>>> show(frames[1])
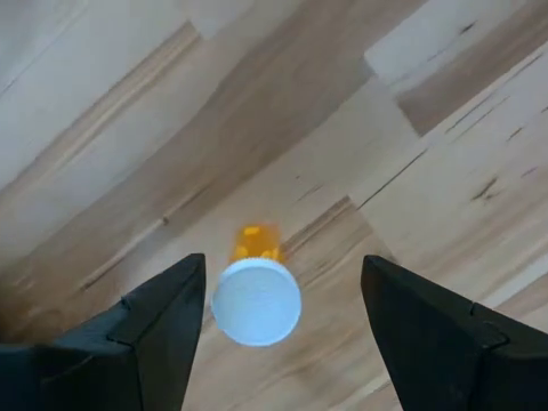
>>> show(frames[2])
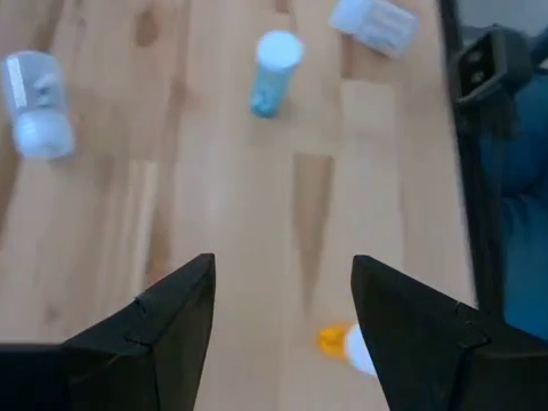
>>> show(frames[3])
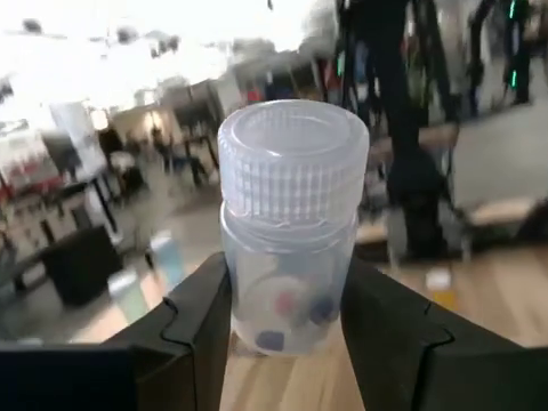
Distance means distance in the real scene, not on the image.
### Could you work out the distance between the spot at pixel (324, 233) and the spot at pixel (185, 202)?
About 4.981m

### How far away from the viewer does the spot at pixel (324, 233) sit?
About 0.081m

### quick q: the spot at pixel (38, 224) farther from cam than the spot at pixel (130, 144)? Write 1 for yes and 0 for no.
0

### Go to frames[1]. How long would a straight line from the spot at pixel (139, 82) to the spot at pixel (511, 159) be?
About 0.168m

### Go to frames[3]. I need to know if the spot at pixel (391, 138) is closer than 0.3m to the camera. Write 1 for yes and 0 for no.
0

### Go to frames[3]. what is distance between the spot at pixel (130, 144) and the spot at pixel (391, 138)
About 4.707m

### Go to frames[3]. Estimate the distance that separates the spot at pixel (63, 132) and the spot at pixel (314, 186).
About 4.695m

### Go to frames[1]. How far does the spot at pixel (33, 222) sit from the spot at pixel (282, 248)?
About 0.115m

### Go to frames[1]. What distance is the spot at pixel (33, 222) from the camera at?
About 0.163m

